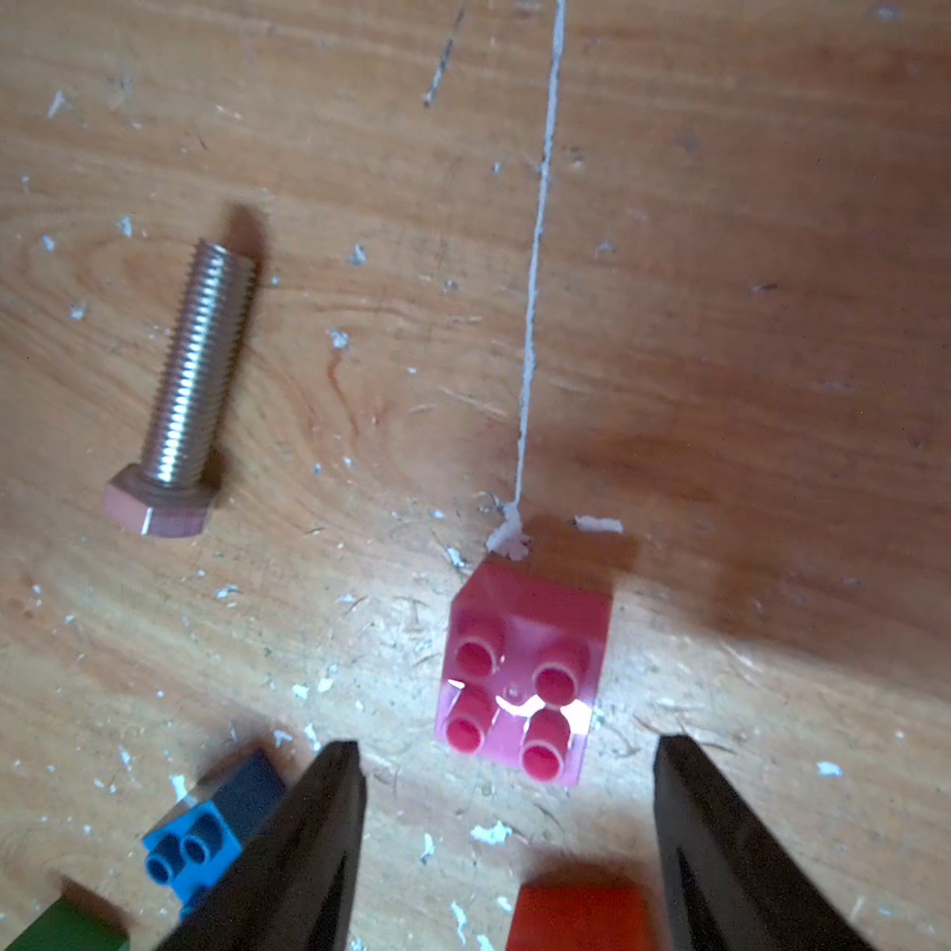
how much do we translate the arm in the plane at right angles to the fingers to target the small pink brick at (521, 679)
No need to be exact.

Right by 0cm / up by 1cm.

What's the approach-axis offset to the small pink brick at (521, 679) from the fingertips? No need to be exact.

1cm.

